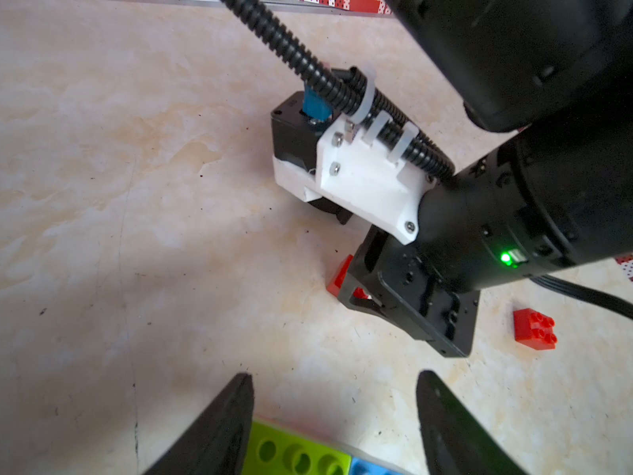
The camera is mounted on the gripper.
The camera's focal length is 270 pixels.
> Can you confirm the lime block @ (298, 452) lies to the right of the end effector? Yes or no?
no
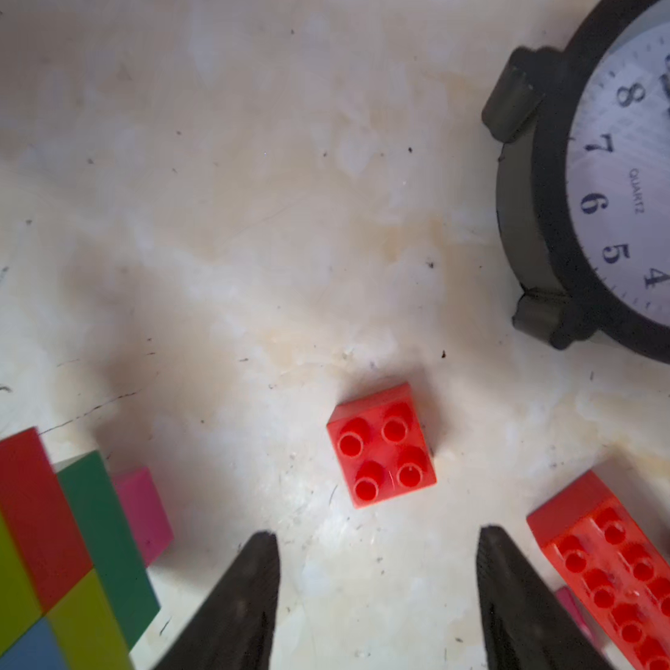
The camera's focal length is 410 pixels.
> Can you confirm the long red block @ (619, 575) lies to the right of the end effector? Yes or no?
yes
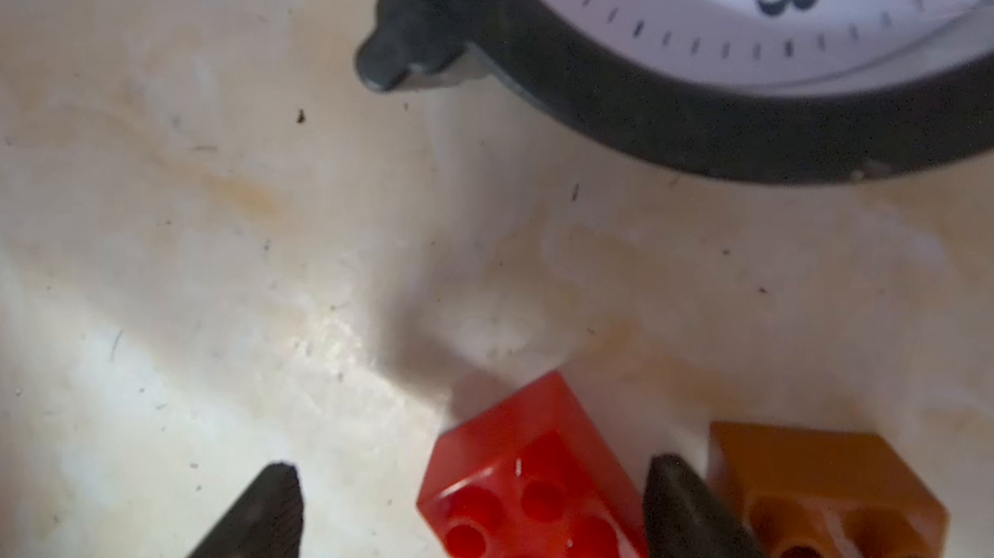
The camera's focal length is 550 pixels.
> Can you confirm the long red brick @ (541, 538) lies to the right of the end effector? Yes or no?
yes
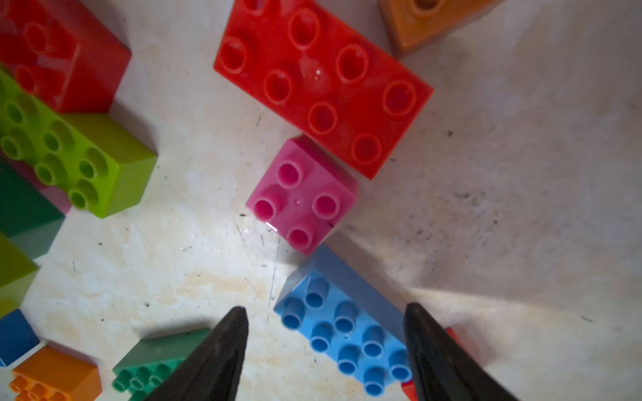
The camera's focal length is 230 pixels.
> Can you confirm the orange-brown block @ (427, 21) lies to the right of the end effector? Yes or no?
yes
